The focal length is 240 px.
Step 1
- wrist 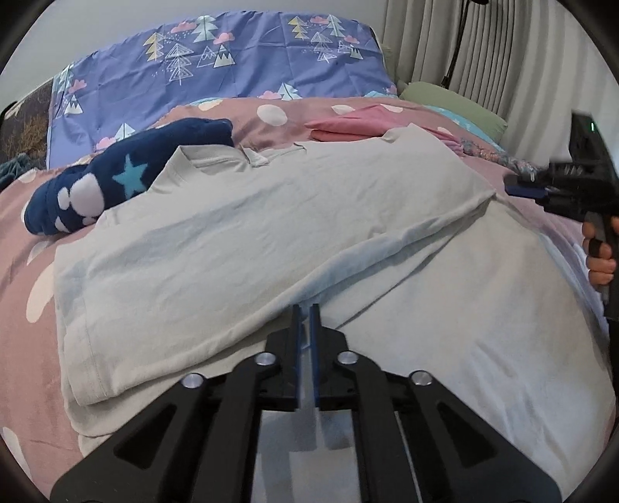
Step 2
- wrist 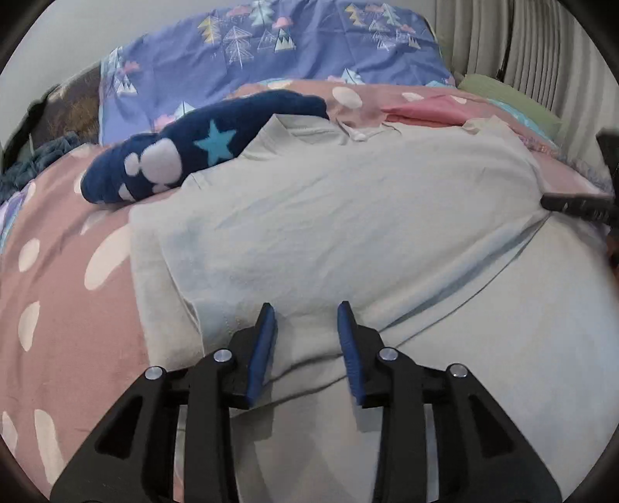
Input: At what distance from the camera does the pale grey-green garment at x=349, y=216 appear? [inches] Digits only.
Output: 5.6
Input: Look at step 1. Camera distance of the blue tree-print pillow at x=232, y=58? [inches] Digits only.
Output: 24.4
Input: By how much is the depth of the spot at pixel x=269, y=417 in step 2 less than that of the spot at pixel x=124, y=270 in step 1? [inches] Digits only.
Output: 2.2
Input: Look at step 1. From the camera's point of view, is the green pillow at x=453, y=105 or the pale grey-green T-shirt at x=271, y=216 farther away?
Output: green pillow
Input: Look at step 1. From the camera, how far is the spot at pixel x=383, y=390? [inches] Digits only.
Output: 2.4
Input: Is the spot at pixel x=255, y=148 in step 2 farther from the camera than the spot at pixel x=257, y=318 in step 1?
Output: Yes
